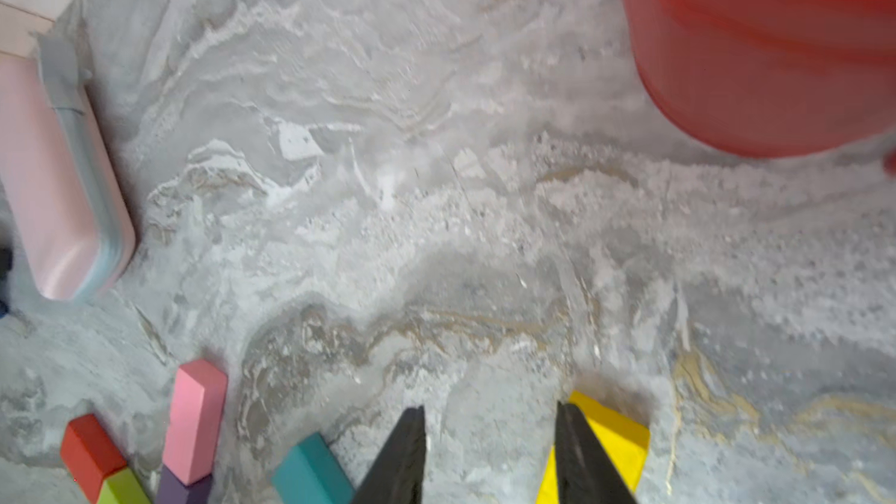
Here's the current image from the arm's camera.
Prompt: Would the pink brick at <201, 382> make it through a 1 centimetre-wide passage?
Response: No

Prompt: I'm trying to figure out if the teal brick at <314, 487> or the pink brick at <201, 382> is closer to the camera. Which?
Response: I'd say the teal brick.

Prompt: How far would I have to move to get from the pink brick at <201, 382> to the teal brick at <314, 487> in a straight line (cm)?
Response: About 10.1 centimetres apart.

